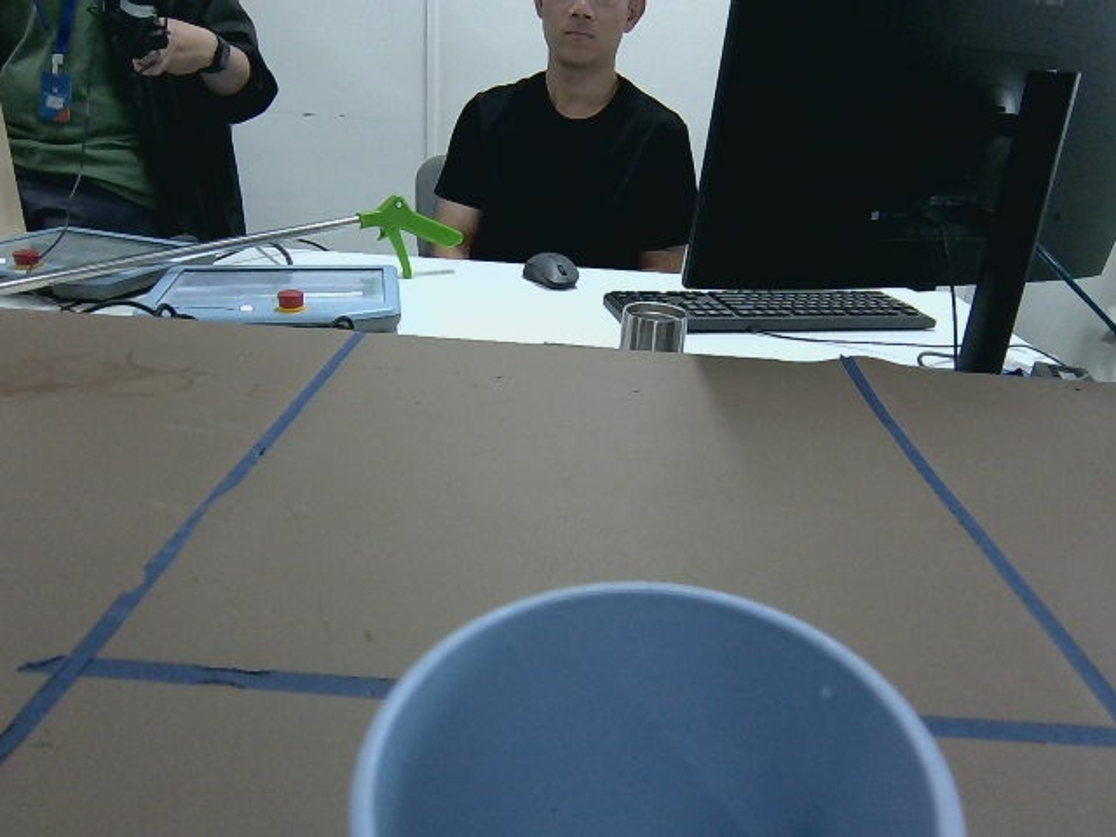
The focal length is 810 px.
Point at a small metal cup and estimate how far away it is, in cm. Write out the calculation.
Pixel: (653, 326)
Opposite edges: (621, 324), (685, 328)
Span in pixels = √((685 − 621)² + (328 − 324)²) = 64 px
True span ≈ 5.6 cm
Depth = focal length × true span ÷ span in pixels = 810 × 5.6 ÷ 64 = 70.9 cm
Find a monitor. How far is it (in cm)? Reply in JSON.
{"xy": [881, 156], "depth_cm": 71.2}
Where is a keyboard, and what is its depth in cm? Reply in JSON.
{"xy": [710, 309], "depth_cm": 109.3}
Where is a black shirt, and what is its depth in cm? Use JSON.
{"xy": [598, 190], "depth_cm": 146.8}
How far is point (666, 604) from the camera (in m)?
0.187
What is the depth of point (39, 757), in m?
0.262
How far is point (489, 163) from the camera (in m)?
1.506
